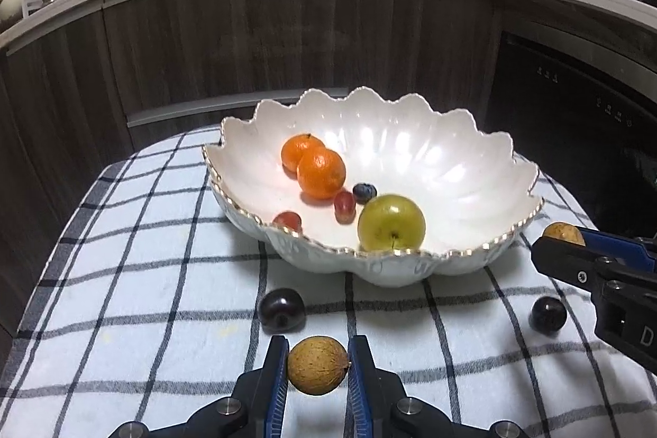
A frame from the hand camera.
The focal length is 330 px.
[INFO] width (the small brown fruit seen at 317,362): 2.2 cm
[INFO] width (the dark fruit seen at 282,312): 2.9 cm
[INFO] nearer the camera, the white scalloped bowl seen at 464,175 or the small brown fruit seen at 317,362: the small brown fruit
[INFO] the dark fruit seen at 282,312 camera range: 19.1 cm
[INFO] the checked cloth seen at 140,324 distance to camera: 20.0 cm
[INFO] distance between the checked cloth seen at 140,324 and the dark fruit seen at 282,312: 10.3 cm
